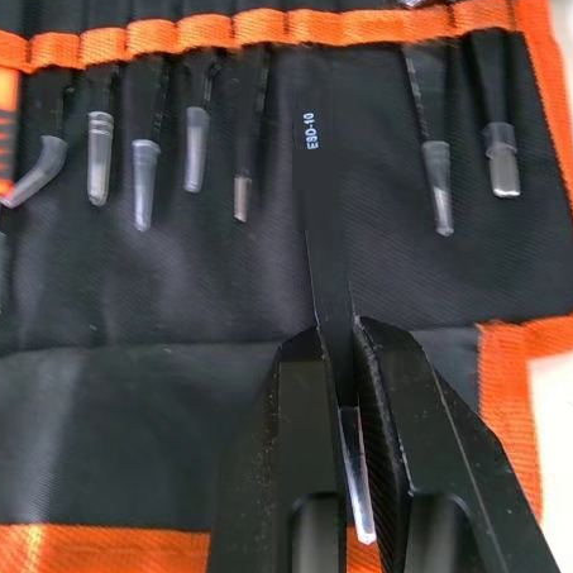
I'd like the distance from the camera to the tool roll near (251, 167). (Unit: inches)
5.3

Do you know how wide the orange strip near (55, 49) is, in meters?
0.014

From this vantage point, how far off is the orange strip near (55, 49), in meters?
0.141

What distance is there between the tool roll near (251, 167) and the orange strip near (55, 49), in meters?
0.068

